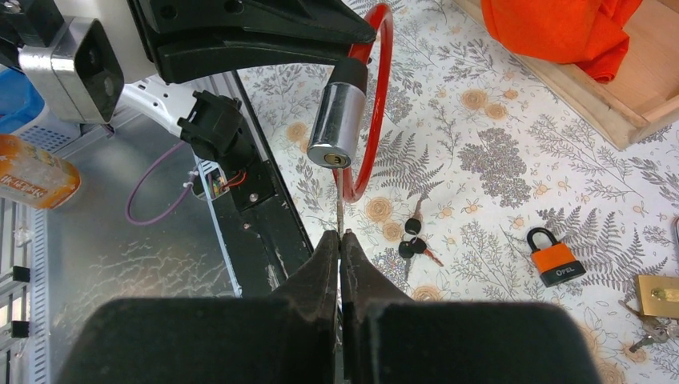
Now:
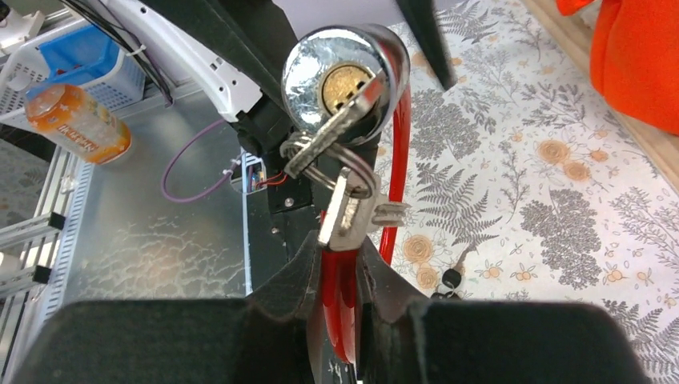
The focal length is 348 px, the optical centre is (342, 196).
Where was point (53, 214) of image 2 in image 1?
[15, 268]
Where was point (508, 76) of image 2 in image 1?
[423, 42]
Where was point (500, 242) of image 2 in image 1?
[447, 186]
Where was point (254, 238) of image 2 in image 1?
[228, 237]
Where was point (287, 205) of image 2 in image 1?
[253, 200]
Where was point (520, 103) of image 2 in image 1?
[438, 63]
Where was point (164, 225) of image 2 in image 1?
[137, 249]
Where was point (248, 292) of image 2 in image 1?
[238, 288]
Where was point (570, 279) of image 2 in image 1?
[508, 201]
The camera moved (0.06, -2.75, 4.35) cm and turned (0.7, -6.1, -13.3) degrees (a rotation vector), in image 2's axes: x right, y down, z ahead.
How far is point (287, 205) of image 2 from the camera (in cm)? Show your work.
Same point in image 1: (253, 200)
Lens distortion: small
With the camera's turn undone = (253, 200) rotated by (-0.7, 6.1, 13.3) degrees = (292, 188)
Parallax in y = 188 - 205 = -17 px
Pixels from centre = 188 - 196 = -8 px
Depth = (focal length * move down - pixels from centre * move ahead) / parallax = (348 * (-2.75) - (-8) * 4.35) / (-17) = (-957 - (-34.8)) / (-17) = -922.2 / (-17) = 54.2 cm
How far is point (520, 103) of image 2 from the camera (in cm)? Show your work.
Same point in image 1: (438, 63)
Lens distortion: small
With the camera's turn undone = (438, 63) rotated by (-0.7, 6.1, 13.3) degrees = (507, 93)
Parallax in x = 507 - 520 = -13 px
Pixels from centre = 507 - 342 = 165 px
Depth = (focal length * move right - pixels from centre * move ahead) / parallax = (348 * 0.06 - 165 * 4.35) / (-13) = (20.88 - 717.75) / (-13) = -696.87 / (-13) = 53.6 cm
